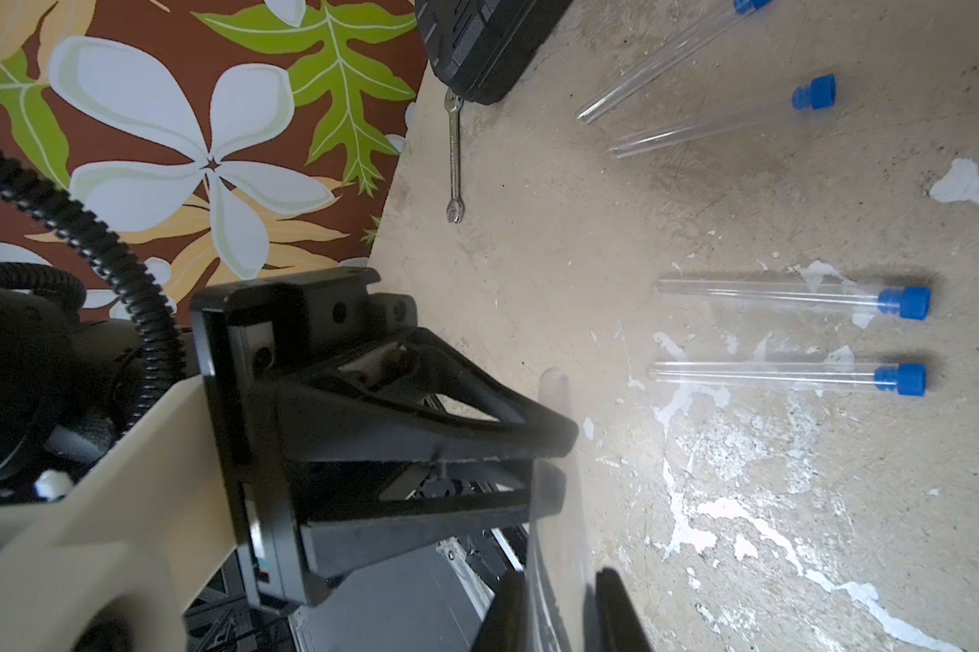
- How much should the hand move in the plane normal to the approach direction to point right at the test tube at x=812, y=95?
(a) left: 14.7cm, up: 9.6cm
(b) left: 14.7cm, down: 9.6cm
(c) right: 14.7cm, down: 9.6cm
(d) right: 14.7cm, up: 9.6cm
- (d) right: 14.7cm, up: 9.6cm
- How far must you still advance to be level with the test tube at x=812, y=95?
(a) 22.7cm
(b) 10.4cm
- (a) 22.7cm
